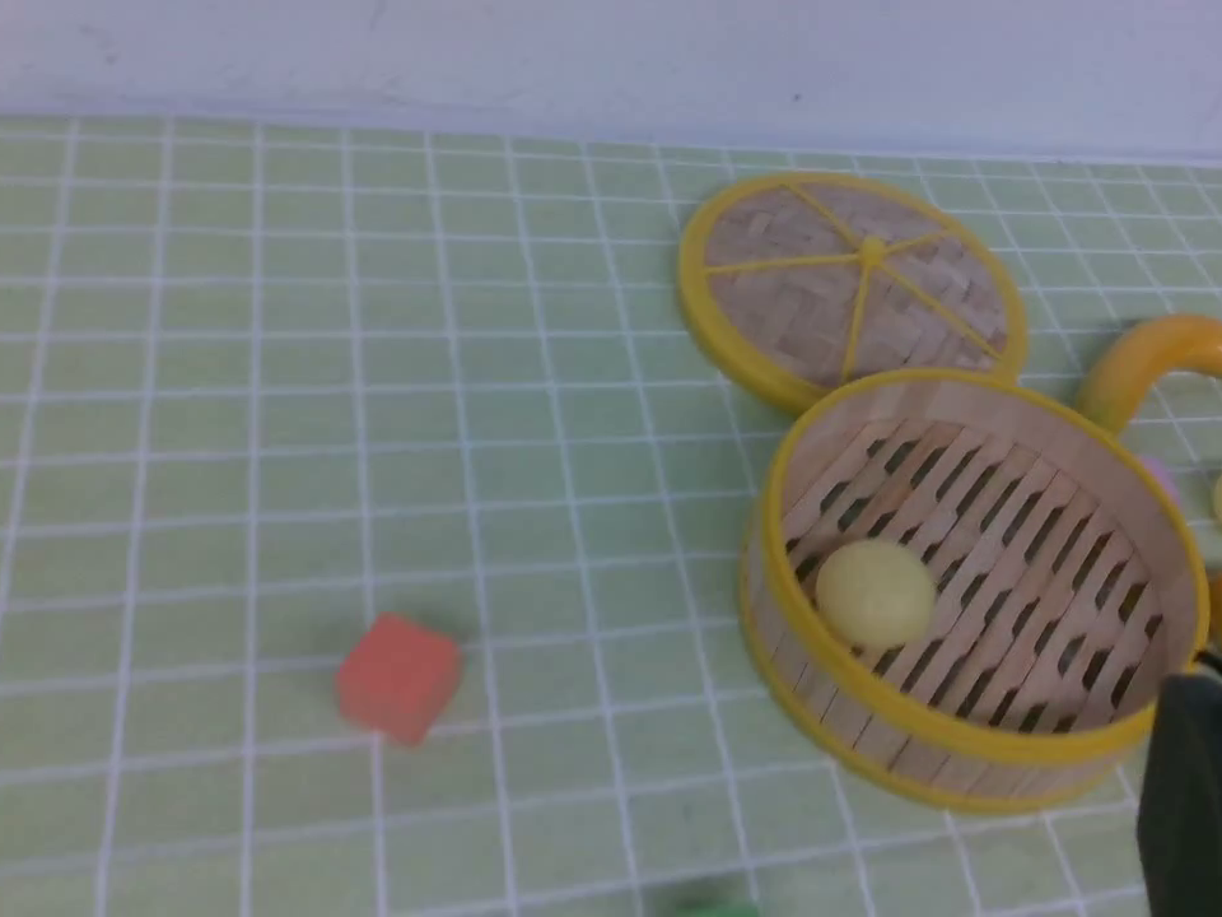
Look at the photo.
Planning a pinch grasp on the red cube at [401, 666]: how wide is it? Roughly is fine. Roughly 5 cm.
